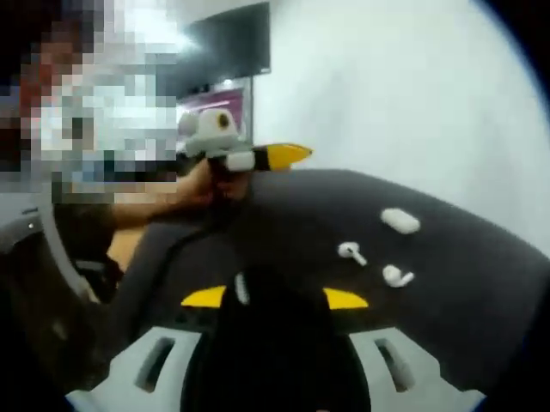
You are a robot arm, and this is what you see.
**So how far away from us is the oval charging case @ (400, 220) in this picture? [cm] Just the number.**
21.3

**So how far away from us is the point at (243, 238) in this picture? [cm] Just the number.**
21.3

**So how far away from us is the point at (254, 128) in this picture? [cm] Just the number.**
211.0

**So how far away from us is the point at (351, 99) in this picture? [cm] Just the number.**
64.6

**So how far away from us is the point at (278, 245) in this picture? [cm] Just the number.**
19.7

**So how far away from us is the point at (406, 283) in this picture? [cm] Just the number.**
12.1

